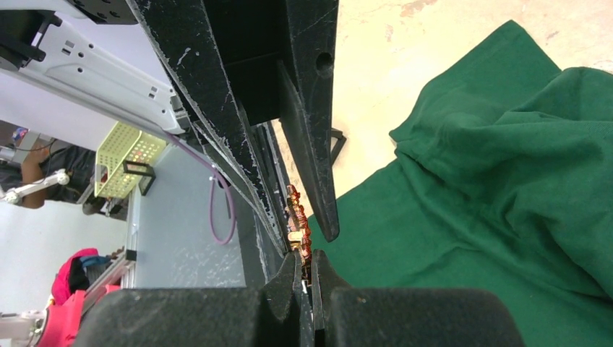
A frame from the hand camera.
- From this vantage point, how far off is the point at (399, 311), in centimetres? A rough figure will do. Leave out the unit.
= 3
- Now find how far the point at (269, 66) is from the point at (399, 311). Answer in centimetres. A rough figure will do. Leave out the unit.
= 13
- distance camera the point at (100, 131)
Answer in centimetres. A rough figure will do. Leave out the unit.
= 103
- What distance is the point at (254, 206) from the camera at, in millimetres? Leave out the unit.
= 150
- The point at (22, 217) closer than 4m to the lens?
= yes
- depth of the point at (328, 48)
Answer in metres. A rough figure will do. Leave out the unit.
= 0.12
